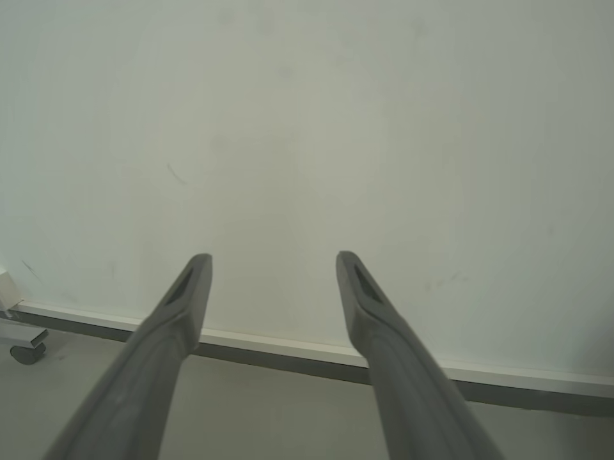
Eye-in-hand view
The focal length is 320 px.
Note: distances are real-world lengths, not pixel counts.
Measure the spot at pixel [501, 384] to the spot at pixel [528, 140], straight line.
Roughly 0.310 meters
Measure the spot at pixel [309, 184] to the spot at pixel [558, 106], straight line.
Roughly 0.247 meters
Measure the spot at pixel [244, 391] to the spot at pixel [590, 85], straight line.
Roughly 0.556 meters
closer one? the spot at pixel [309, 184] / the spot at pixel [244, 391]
The spot at pixel [309, 184]
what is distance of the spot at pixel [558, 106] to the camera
Roughly 0.299 meters
